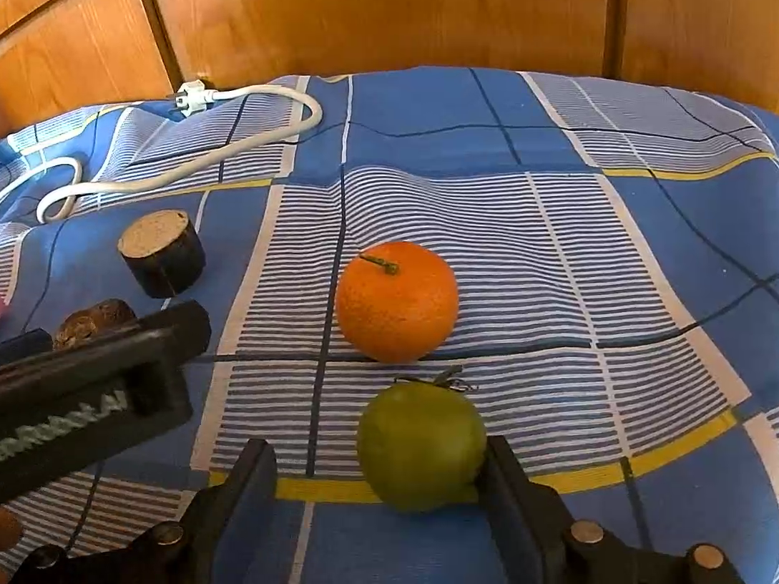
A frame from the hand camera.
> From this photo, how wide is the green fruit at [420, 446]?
Approximately 3.3 centimetres
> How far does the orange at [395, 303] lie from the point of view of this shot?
Approximately 12.7 centimetres
